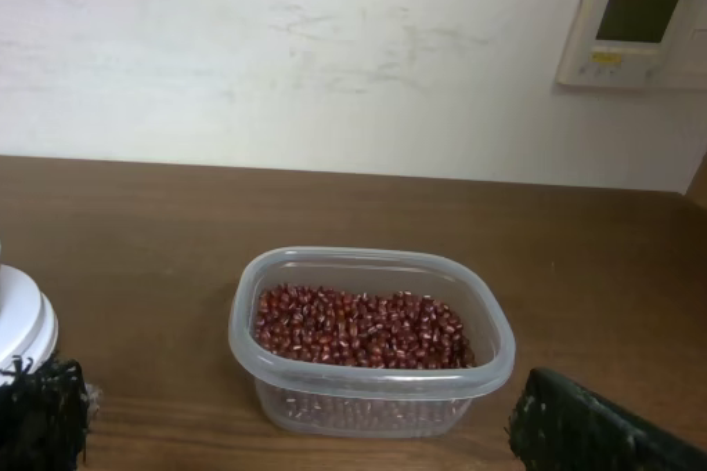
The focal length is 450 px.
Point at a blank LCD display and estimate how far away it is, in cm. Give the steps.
Pixel: (638, 13)
Edge pixels: (603, 15), (670, 19)
Apparent span = √((670 - 603)² + (19 - 15)²) = 67 px
Physical span ≈ 8.0 cm
Depth = focal length · physical span / apparent span = 450 · 8.0 / 67 = 53.7 cm
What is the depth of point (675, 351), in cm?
35.6
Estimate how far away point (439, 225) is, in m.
0.515
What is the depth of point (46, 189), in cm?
53.2
